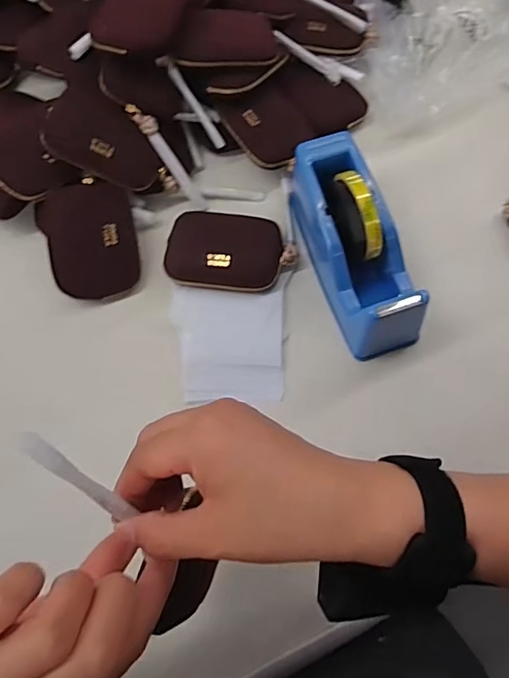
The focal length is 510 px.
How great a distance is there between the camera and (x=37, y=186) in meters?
0.530

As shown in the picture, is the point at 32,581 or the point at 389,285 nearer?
the point at 32,581

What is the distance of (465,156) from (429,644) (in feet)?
1.633

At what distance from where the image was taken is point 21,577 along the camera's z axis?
237mm

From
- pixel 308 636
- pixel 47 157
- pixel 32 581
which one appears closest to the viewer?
pixel 32 581

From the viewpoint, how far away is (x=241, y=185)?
56.8 centimetres

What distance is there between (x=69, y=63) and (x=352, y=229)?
358 millimetres

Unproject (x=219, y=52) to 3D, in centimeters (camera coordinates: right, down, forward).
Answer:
(-3.8, -31.4, 52.9)

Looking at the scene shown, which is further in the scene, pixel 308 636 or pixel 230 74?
pixel 230 74

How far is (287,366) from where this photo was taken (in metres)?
0.497

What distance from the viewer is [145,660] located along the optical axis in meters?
0.455

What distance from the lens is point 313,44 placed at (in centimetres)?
57.1

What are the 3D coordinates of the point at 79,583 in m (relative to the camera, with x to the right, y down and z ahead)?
(-0.074, 0.104, 0.242)

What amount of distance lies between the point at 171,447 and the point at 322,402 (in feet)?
0.828

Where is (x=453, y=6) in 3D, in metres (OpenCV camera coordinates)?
(0.256, -0.428, 0.591)

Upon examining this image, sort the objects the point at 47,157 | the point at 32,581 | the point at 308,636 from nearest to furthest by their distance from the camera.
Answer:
the point at 32,581
the point at 308,636
the point at 47,157

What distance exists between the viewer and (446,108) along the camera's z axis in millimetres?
538

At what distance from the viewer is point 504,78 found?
0.560 metres

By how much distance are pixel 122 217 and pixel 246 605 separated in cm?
38.3

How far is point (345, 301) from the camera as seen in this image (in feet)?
1.528

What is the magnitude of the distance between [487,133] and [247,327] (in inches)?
13.41

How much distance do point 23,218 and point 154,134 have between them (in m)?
0.168

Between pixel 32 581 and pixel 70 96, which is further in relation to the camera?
pixel 70 96
